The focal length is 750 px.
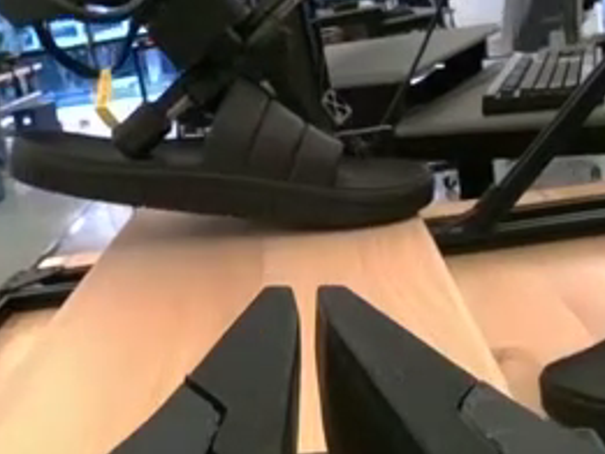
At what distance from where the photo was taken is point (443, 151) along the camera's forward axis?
102.7 centimetres

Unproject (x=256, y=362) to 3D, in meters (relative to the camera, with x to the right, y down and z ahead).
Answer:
(-0.005, 0.014, 0.080)

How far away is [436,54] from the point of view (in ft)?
3.962

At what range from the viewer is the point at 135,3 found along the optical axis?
413mm

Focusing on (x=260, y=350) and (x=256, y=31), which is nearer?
(x=260, y=350)

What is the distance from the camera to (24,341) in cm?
69.3

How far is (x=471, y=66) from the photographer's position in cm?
133.4

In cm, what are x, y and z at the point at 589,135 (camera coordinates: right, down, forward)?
(35.8, -11.7, 97.5)

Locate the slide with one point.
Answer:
[223, 172]

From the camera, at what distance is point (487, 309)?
636 mm

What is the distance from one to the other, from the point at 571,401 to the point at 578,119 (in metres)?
0.359

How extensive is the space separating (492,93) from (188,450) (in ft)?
3.375

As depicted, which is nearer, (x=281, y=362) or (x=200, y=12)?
(x=281, y=362)

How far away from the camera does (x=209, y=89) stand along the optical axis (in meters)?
0.454

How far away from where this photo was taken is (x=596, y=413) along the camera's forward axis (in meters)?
0.454

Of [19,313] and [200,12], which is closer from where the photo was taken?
[200,12]

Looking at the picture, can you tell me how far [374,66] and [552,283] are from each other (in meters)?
0.626

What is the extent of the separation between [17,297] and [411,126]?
573 mm
